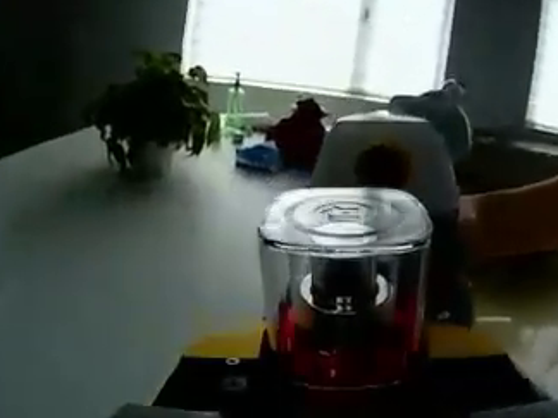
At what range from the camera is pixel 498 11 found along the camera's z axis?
1798mm

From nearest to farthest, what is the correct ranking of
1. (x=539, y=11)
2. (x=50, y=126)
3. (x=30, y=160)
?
1. (x=30, y=160)
2. (x=539, y=11)
3. (x=50, y=126)

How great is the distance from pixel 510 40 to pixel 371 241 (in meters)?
2.552

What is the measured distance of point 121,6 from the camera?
2230 mm

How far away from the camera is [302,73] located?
228.8cm

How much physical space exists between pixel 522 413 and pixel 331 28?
2.427 metres

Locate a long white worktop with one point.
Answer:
(9, 279)

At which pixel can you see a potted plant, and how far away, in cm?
[147, 116], 89.0 cm

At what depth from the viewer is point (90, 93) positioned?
8.216 feet

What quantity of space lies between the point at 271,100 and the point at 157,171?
59.60 inches

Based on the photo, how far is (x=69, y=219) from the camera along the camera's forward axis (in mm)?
715

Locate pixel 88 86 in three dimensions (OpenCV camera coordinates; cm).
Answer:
(-154.2, -88.3, 248.6)

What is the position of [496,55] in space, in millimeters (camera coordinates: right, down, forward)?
(1399, -978, 1905)

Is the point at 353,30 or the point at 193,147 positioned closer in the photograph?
the point at 193,147

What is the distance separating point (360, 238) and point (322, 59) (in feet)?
7.778

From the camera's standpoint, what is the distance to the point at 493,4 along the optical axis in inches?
70.44

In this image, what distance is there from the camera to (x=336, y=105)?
2.253m

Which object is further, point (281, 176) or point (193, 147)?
point (281, 176)

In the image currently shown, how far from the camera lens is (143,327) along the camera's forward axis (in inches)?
18.58
